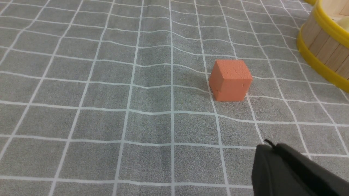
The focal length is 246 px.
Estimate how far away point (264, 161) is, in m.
0.10
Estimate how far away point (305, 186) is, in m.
0.09
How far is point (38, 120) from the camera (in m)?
0.23
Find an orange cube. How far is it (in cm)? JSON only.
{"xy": [231, 80], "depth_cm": 26.8}
